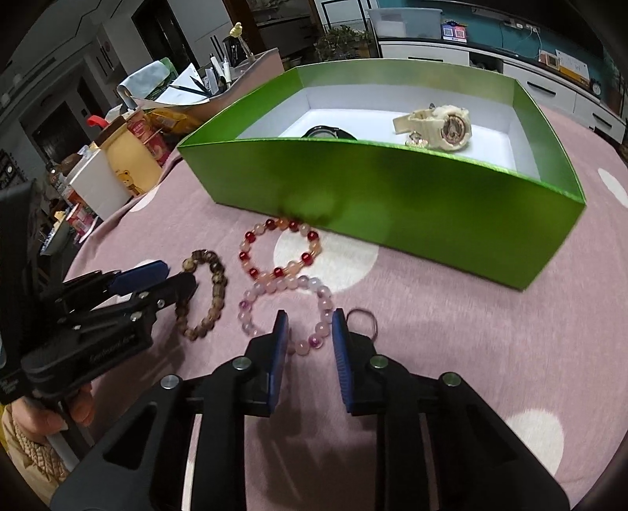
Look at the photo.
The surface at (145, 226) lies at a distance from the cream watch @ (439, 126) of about 34.7 centimetres.
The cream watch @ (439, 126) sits 16.3 centimetres from the camera.
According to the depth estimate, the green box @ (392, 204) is 11.4 centimetres from the camera.
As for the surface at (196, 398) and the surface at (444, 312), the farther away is the surface at (444, 312).
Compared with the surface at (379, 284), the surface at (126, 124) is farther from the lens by 11.9 centimetres.
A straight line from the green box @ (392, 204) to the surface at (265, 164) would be 7.8 centimetres long.
